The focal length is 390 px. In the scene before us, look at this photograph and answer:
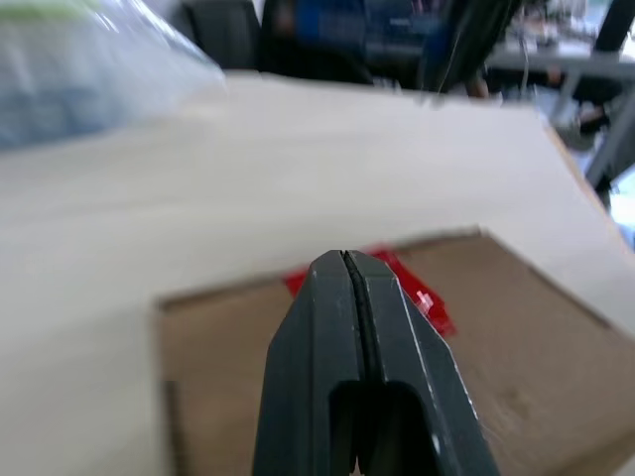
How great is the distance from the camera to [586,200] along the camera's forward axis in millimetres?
324

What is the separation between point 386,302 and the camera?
67 mm

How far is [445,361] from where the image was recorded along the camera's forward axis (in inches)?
2.37

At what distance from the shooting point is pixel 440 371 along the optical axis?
0.192 feet

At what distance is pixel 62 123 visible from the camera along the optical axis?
39.2cm

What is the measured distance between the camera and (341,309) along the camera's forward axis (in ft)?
0.216

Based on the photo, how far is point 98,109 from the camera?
1.320 ft

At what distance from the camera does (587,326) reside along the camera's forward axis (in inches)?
6.55

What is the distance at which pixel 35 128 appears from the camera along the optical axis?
381 mm
